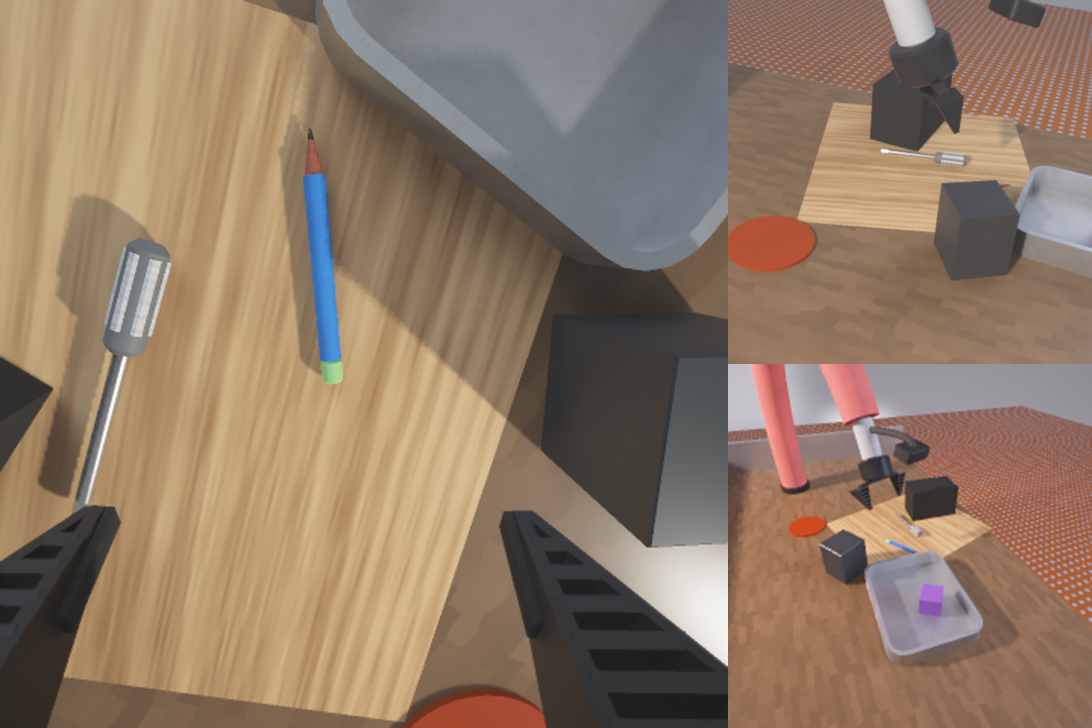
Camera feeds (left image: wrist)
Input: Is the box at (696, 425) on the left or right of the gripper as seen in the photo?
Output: right
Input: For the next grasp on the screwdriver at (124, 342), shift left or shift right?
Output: left
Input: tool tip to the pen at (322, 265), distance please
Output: 11 cm
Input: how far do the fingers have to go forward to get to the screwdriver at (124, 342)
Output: 9 cm
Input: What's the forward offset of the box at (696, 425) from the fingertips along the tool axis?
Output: 4 cm
